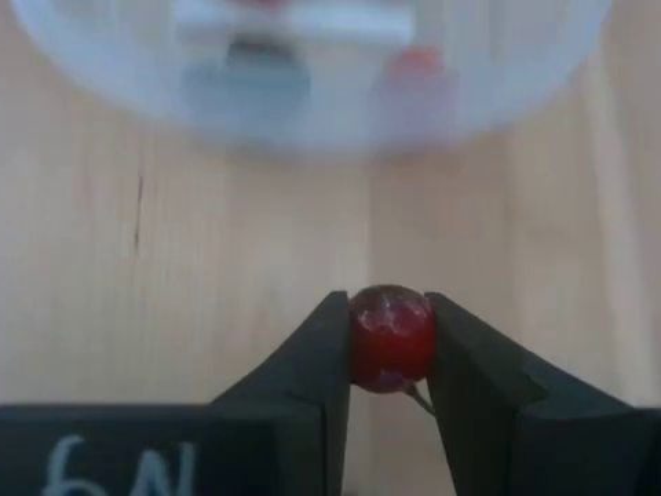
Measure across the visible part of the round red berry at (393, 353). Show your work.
Real span: about 2.3 cm
Edges: (393, 285), (393, 391)
Span in the image = 391 - 285 = 106 px
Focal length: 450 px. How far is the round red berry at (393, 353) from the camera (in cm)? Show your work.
Depth = focal length * real span / span in the image = 450 * 2.3 / 106 = 9.8 cm
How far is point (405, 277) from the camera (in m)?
0.14
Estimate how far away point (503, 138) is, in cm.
15.6
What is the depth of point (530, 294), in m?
0.14
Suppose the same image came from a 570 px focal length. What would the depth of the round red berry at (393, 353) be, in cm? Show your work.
Depth = focal length * real span / span in the image = 570 * 2.3 / 106 = 12.4 cm
